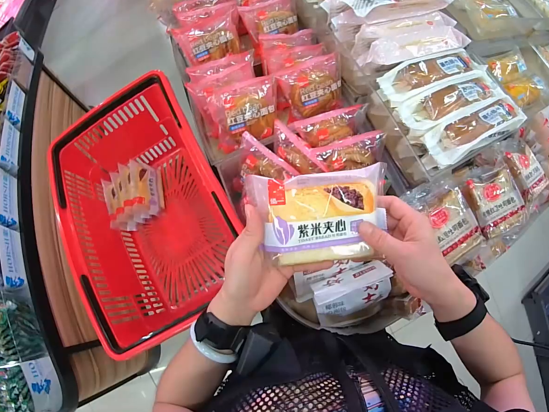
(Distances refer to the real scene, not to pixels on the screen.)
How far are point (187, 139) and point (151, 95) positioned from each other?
0.177 meters

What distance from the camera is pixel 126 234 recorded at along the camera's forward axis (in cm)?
65.1

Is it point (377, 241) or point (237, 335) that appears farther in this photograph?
point (237, 335)

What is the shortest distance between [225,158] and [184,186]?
22.7cm

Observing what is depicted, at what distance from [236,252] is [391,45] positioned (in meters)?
0.412

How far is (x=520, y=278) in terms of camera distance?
3.548 feet

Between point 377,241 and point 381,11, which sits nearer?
point 377,241

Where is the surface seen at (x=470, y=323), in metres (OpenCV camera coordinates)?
(0.210, 0.135, 0.243)

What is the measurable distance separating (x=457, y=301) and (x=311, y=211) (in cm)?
18.3

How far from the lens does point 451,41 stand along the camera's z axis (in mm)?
403

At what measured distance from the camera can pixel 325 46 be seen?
50.3 cm

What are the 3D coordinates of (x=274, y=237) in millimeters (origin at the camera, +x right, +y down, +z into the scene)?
(-1, 32, 292)

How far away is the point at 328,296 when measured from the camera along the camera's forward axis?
37.5 centimetres

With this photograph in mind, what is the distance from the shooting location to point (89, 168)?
61.2cm

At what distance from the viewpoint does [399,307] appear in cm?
40.9

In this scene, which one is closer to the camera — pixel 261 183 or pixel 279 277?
pixel 261 183

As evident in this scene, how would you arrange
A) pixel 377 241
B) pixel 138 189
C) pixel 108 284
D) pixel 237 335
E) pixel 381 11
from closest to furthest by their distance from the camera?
pixel 377 241 < pixel 237 335 < pixel 381 11 < pixel 108 284 < pixel 138 189

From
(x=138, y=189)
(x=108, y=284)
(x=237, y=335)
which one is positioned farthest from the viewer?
(x=138, y=189)

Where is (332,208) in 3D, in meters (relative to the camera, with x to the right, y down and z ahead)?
(0.058, 0.003, 0.285)

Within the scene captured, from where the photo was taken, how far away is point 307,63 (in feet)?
1.533

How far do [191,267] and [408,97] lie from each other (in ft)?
1.894

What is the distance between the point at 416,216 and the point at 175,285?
22.34 inches

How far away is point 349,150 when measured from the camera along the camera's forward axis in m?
0.460
